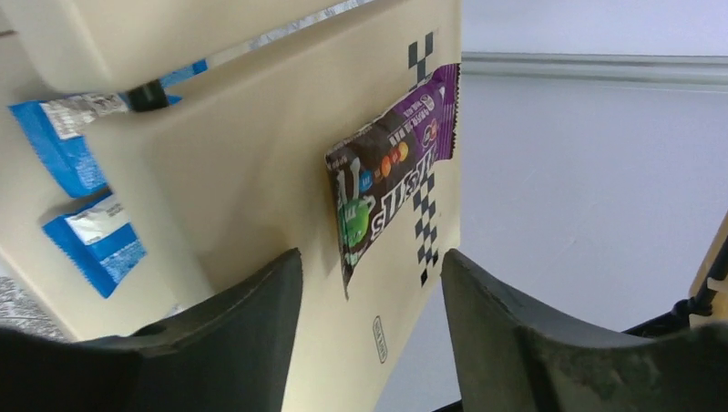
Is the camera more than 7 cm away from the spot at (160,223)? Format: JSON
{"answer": true}
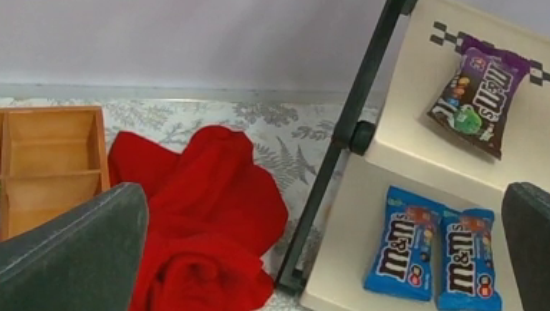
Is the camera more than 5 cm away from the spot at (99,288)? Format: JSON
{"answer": true}
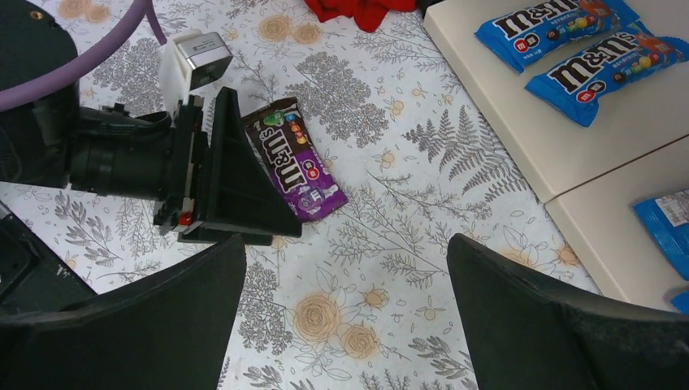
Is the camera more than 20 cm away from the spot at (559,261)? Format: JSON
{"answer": true}
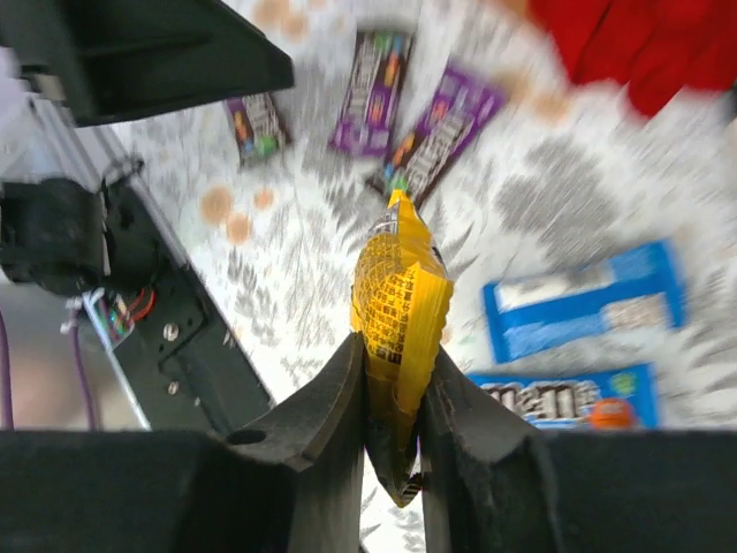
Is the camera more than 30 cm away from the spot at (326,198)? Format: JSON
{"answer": true}
